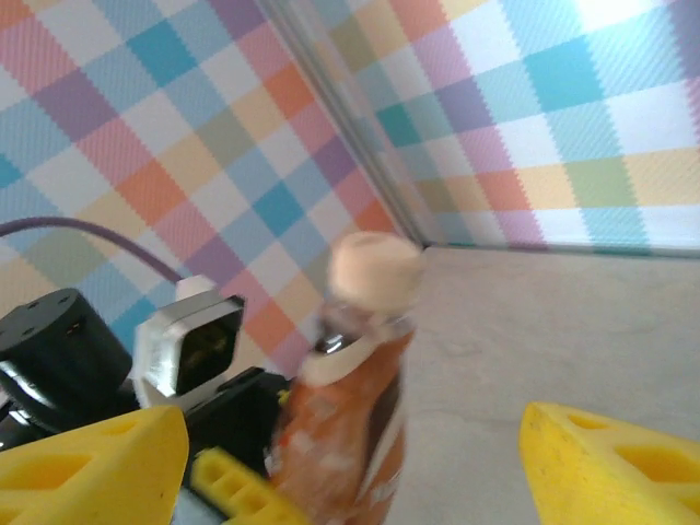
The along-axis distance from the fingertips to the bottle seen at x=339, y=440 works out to 2.0 inches.
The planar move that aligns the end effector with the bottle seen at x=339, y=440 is 0.1 inches to the left and 2.4 inches down.
